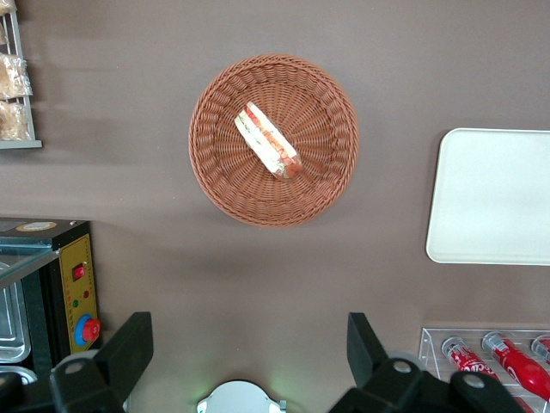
**Question:** aligned with the sandwich within 5 cm?
**Answer:** no

**Question:** What's the z-distance of the sandwich from the camera (centimetres)? Just the number.
**Answer:** 52.7

